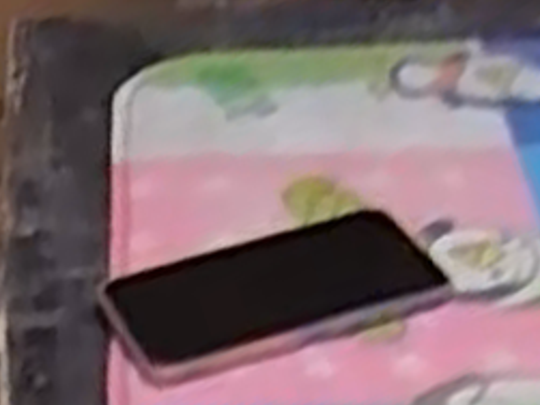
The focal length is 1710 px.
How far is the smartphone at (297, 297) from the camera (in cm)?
79.9
